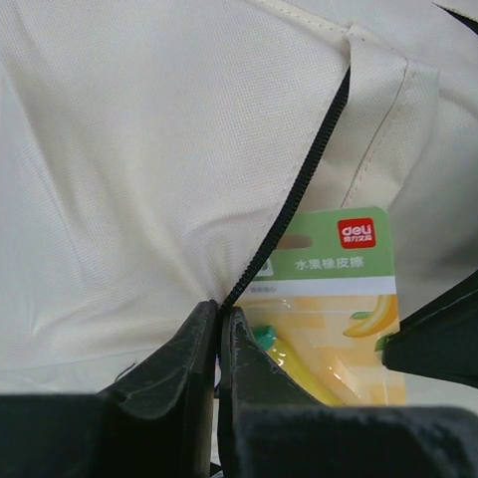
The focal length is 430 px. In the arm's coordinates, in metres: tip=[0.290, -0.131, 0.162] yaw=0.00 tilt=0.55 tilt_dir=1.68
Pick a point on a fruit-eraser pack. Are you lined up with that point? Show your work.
Fruit-eraser pack: pixel (329, 299)
Where the gripper would land: (231, 273)
Gap right in the picture ≈ 0.040 m
Gap up in the picture ≈ -0.005 m
Picture right, in the arm's axes = (cos(yaw), sin(yaw)) = (cos(0.00), sin(0.00)) = (1.000, 0.000)
Picture up, in the arm's axes = (-sin(yaw), cos(yaw)) = (0.000, 1.000)
Move = gap right * picture right + gap up * picture up = 0.040 * (1.000, 0.000) + (-0.005) * (0.000, 1.000) = (0.040, -0.005) m
Target = tip + move = (0.290, -0.131) + (0.040, -0.005) = (0.330, -0.136) m
Length of the move = sqrt(0.040^2 + (-0.005)^2) = 0.040 m
Lined up (within 0.02 m)? 0.040 >= 0.02, so no
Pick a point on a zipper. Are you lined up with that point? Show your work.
Zipper: pixel (293, 190)
Where the gripper would land: (231, 273)
Gap right in the picture ≈ 0.025 m
Gap up in the picture ≈ 0.037 m
Picture right, in the arm's axes = (cos(yaw), sin(yaw)) = (cos(0.00), sin(0.00)) = (1.000, 0.000)
Picture up, in the arm's axes = (-sin(yaw), cos(yaw)) = (0.000, 1.000)
Move = gap right * picture right + gap up * picture up = 0.025 * (1.000, 0.000) + 0.037 * (0.000, 1.000) = (0.025, 0.037) m
Target = tip + move = (0.290, -0.131) + (0.025, 0.037) = (0.315, -0.094) m
Length of the move = sqrt(0.025^2 + 0.037^2) = 0.045 m
Lined up (within 0.02 m)? 0.045 >= 0.02, so no
